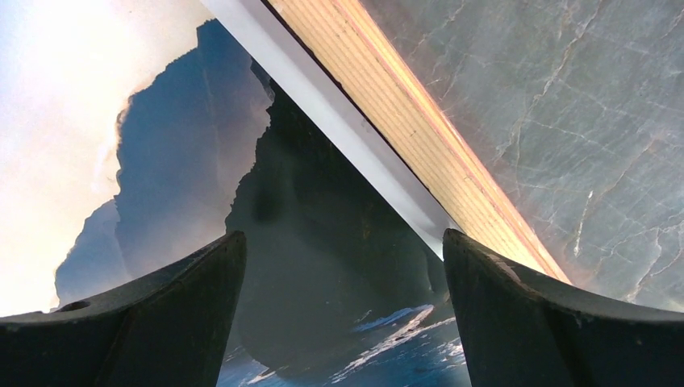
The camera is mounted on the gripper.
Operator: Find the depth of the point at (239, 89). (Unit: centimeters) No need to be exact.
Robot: 13
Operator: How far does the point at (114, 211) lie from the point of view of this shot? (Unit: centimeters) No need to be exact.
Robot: 17
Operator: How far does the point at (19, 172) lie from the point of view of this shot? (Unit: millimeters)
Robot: 162
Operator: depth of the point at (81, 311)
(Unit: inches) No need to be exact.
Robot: 3
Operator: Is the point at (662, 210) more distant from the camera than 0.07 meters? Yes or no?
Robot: yes
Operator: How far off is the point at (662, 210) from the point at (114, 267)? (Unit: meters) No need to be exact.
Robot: 0.26
